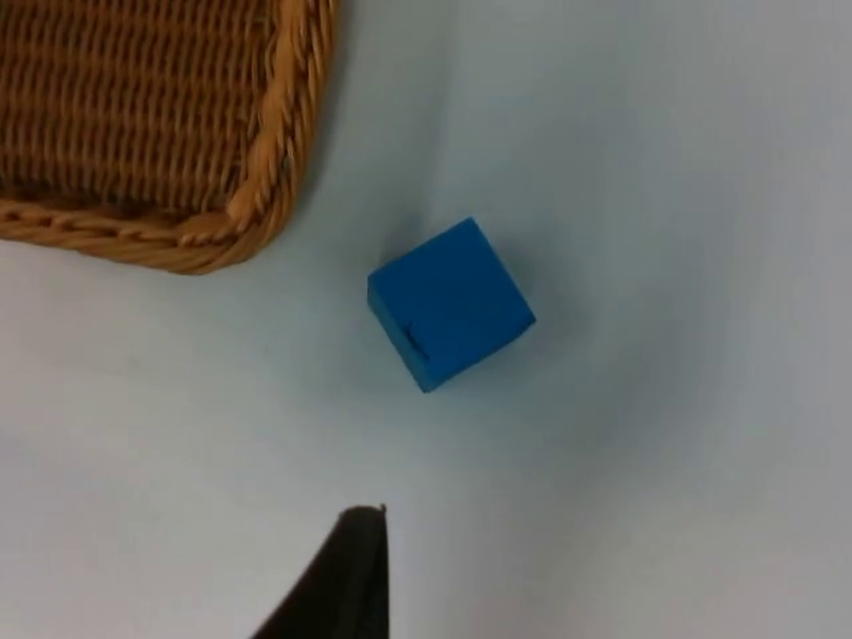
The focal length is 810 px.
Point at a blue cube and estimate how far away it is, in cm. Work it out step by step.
Position in the image: (447, 305)
Edge pixels: (414, 249), (481, 359)
Apparent size = sqrt((481 - 414)^2 + (359 - 249)^2) = 129 px
Physical size ≈ 5.1 cm
Depth = focal length * physical size / apparent size = 810 * 5.1 / 129 = 32.0 cm
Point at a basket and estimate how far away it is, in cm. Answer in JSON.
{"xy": [157, 119], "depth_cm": 35.8}
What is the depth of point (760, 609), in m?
0.354
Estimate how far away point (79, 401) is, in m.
0.347
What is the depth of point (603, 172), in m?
0.382
